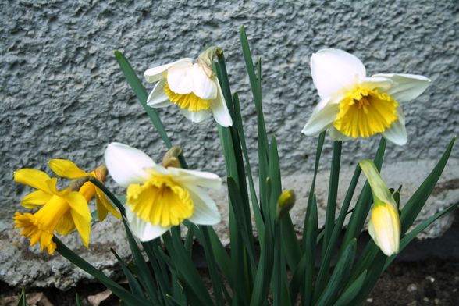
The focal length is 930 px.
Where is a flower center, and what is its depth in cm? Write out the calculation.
Location: (160, 201)
Endpoints: (127, 193), (193, 208)
Apparent size = √((193 − 127)² + (208 − 193)²) = 68 px
Real size ≈ 4.7 cm
Depth = focal length × real size / apparent size = 930 × 4.7 / 68 = 64.3 cm
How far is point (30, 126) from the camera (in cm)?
99.1
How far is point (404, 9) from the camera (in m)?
0.992
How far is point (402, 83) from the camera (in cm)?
67.8
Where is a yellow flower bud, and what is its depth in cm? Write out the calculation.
Location: (382, 212)
Endpoints: (371, 161), (391, 254)
Apparent size = √((391 − 371)² + (254 − 161)²) = 95 px
Real size ≈ 6.8 cm
Depth = focal length × real size / apparent size = 930 × 6.8 / 95 = 66.6 cm
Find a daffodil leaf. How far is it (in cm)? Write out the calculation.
Location: (248, 172)
Endpoints: (234, 94), (262, 243)
Apparent size = √((262 − 234)² + (243 − 94)²) = 152 px
Real size ≈ 13.7 cm
Depth = focal length × real size / apparent size = 930 × 13.7 / 152 = 83.8 cm
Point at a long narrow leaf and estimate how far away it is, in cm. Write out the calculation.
Location: (423, 191)
Endpoints: (401, 232), (455, 136)
Apparent size = √((455 − 401)² + (232 − 136)²) = 110 px
Real size ≈ 9.2 cm
Depth = focal length × real size / apparent size = 930 × 9.2 / 110 = 77.8 cm
